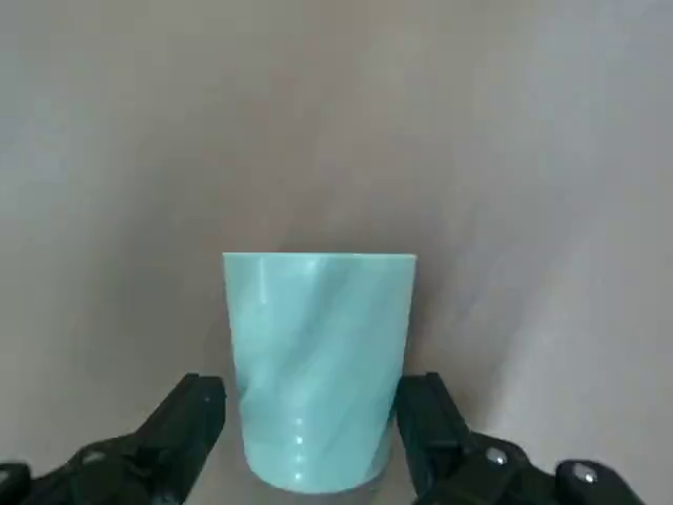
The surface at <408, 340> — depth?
approx. 18.5 cm
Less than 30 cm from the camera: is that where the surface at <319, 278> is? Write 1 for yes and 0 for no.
1
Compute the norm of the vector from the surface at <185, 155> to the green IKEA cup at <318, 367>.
approx. 14.4 cm
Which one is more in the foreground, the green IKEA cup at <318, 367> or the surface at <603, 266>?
the green IKEA cup at <318, 367>
